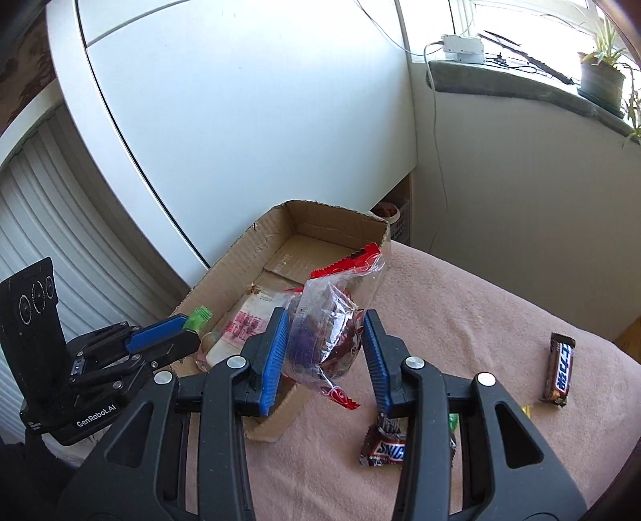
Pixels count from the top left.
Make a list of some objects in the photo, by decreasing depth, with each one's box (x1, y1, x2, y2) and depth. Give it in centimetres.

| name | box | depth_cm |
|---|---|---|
| plastic basket | [390, 200, 411, 245] | 83.0 |
| cardboard box | [172, 201, 391, 442] | 36.8 |
| brown snickers bar | [360, 413, 407, 467] | 15.4 |

